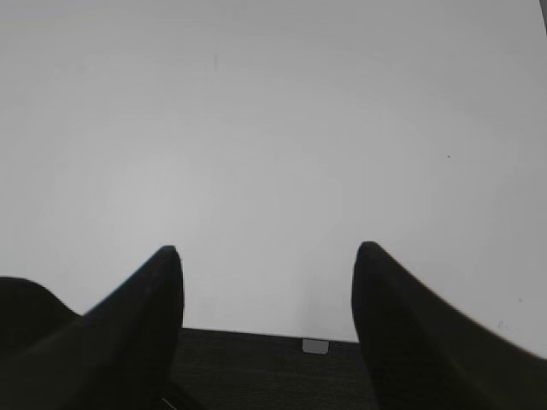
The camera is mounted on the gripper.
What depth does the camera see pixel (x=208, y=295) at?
30.1 centimeters
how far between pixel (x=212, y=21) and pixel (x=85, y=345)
37.3 centimeters
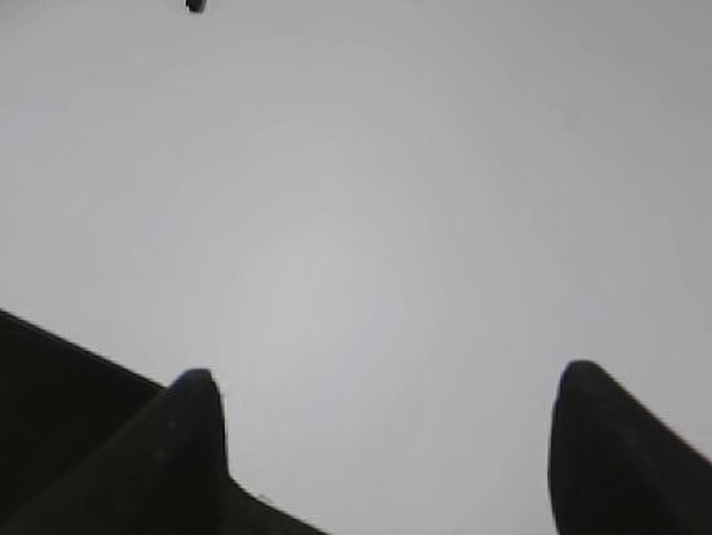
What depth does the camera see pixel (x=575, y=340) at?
35.0 centimeters
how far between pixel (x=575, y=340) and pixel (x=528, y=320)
2.2 centimeters
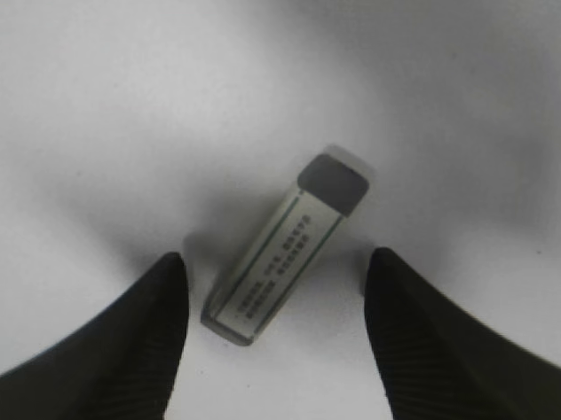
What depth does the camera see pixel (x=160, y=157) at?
11.4 centimeters
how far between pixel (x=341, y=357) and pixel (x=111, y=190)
8.2 centimeters
